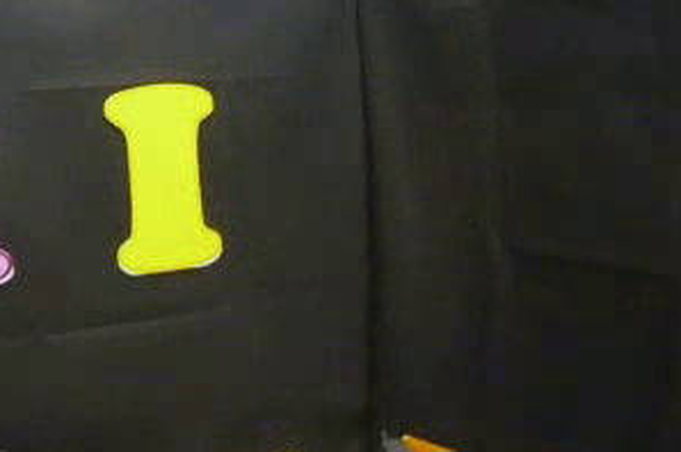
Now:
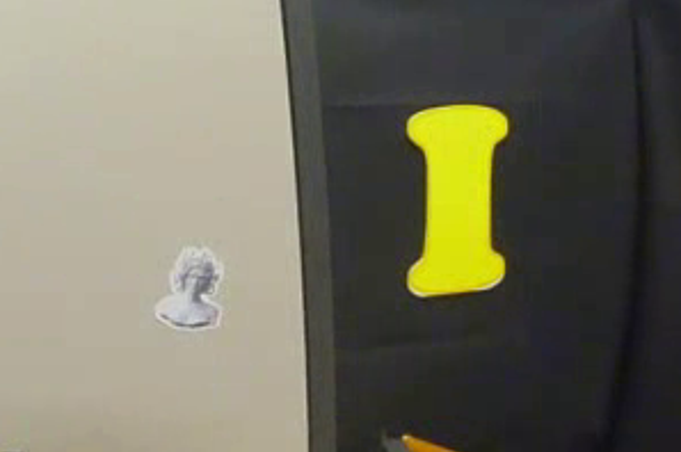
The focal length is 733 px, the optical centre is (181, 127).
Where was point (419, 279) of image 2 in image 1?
[130, 258]
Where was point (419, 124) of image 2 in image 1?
[116, 104]
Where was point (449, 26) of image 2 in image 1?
[153, 6]
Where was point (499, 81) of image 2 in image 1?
[207, 58]
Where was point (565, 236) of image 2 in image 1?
[289, 211]
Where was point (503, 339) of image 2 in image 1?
[228, 316]
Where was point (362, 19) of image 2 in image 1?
[59, 3]
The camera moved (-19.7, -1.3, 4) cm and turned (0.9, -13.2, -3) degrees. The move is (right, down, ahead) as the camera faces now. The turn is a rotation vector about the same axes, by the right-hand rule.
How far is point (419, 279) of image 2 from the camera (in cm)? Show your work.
In image 1: (130, 258)
Lens distortion: too large to triangulate
Depth by eye ≈ 105.8 cm
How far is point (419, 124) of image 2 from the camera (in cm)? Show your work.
In image 1: (116, 104)
Lens distortion: too large to triangulate
Depth by eye ≈ 106.9 cm
